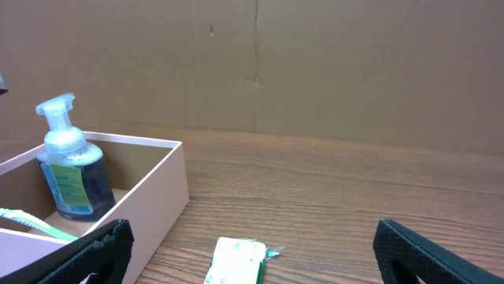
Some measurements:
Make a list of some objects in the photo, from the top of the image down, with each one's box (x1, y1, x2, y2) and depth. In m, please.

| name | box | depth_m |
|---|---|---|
| blue soap dispenser bottle | [35, 93, 116, 221] | 0.323 |
| white box | [0, 132, 189, 283] | 0.282 |

